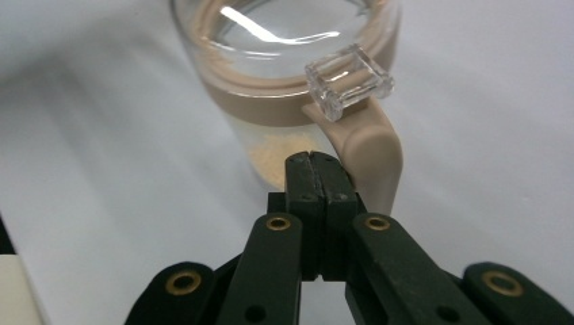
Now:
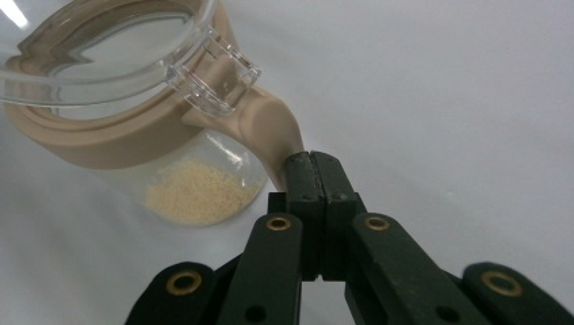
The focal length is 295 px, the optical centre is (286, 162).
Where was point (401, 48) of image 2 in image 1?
[485, 47]
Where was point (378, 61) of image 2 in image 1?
[459, 59]
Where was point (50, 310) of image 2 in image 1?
[132, 259]
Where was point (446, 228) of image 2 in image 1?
[524, 232]
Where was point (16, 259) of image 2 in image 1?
[103, 210]
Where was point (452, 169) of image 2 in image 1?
[535, 175]
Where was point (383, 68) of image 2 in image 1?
[464, 66]
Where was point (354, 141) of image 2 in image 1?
[429, 136]
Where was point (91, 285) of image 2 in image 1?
[167, 242]
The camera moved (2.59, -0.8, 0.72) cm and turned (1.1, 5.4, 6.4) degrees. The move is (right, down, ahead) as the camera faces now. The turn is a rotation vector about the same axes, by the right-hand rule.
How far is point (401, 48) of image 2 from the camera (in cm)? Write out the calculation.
In image 1: (485, 47)
Lens distortion: small
With the camera's turn undone = (485, 47) rotated by (-1.1, -5.4, -6.4) degrees = (433, 41)
Disparity in x = 433 - 401 = 32 px
Pixels from centre = 433 - 286 = 147 px
Depth = (focal length * move right - pixels from centre * move ahead) / disparity = (295 * 2.59 - 147 * 0.72) / 32 = (764.05 - 105.84) / 32 = 658.21 / 32 = 20.6 cm
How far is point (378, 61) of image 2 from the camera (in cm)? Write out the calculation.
In image 1: (459, 59)
Lens distortion: small
With the camera's turn undone = (459, 59) rotated by (-1.1, -5.4, -6.4) degrees = (411, 54)
Disparity in x = 411 - 378 = 33 px
Pixels from centre = 411 - 286 = 125 px
Depth = (focal length * move right - pixels from centre * move ahead) / disparity = (295 * 2.59 - 125 * 0.72) / 33 = (764.05 - 90) / 33 = 674.05 / 33 = 20.4 cm
